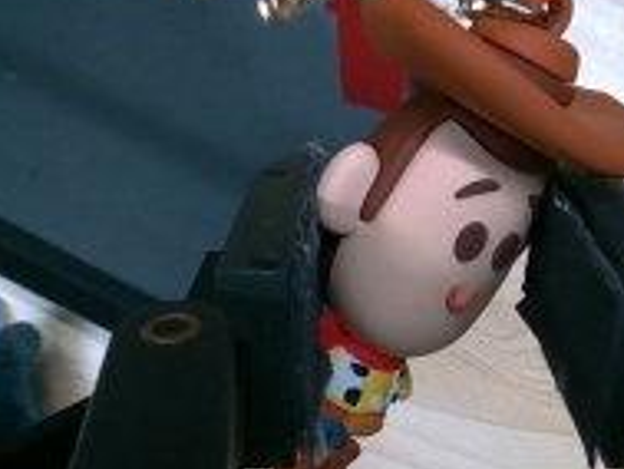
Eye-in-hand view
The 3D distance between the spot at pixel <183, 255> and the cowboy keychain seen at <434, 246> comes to 19.4 cm.
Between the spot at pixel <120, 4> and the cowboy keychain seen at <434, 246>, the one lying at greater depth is the spot at pixel <120, 4>.
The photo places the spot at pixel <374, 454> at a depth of 27.3 cm.
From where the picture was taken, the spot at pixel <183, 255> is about 27.2 cm away.
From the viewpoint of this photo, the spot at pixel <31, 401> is 25.4 cm away.
